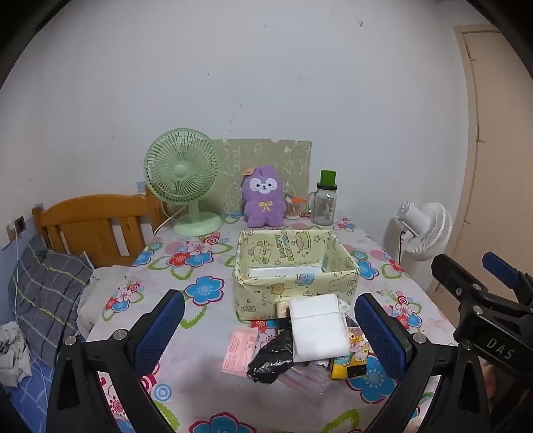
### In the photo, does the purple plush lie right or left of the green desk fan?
Right

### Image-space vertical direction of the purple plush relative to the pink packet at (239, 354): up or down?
Up

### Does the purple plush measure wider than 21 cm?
No

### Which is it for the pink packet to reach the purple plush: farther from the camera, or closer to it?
Farther

